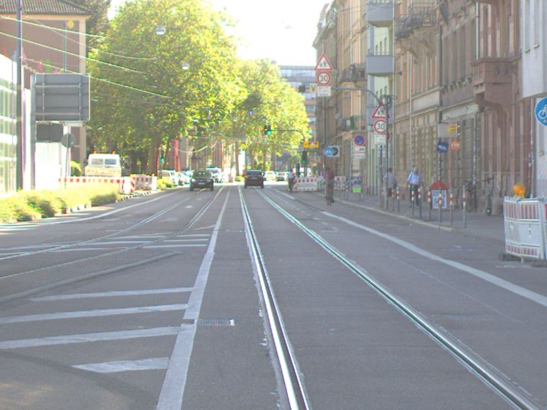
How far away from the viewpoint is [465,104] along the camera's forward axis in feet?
260

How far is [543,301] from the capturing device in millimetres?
22603

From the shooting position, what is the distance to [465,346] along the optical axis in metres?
17.2

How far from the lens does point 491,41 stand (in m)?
72.0

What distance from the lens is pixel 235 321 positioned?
1947 centimetres

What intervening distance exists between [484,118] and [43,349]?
59.9m

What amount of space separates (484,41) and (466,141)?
4.74 meters

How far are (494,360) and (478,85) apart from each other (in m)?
60.2

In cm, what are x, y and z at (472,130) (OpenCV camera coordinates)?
(751, -279, 7527)

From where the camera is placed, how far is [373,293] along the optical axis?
23781 millimetres

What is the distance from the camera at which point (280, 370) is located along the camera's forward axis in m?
15.0

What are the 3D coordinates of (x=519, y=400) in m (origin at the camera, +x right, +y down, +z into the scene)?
(1.61, 1.28, 13.04)

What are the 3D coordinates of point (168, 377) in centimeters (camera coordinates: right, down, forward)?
(-75, 122, 1431)

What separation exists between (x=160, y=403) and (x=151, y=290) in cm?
1120

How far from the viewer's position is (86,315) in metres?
19.7

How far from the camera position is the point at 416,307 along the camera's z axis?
21.3 m
